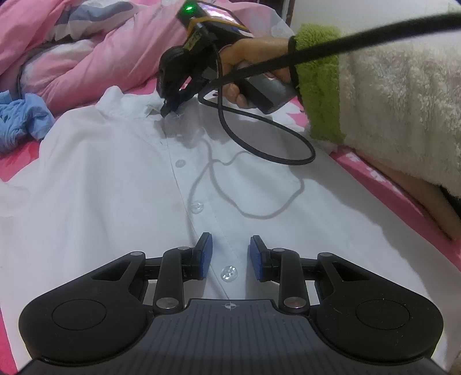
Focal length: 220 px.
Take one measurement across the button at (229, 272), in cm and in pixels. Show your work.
True span ≈ 1.2 cm
Edge pixels: (222, 280), (235, 267)
Apparent span = √((235 − 222)² + (280 − 267)²) = 18 px
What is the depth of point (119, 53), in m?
0.330
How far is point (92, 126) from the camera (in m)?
0.244
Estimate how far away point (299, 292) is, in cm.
6.6
